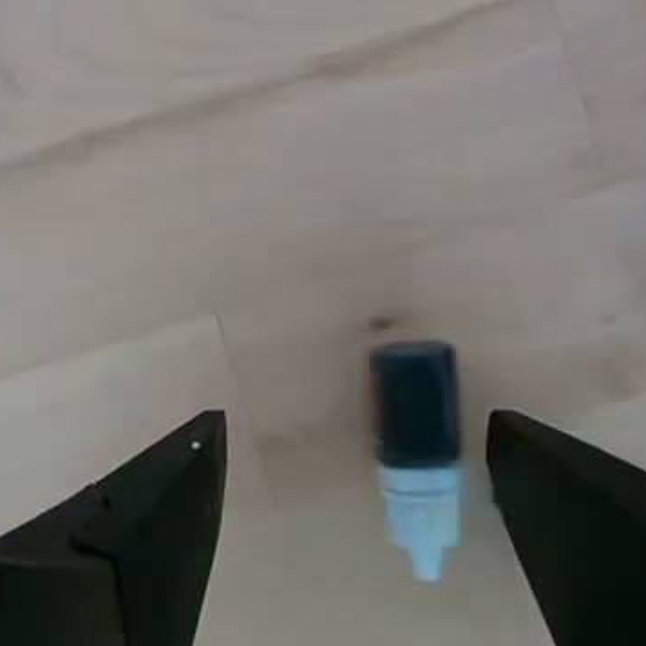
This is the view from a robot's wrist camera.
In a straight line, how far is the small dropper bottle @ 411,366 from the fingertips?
0.8 inches.
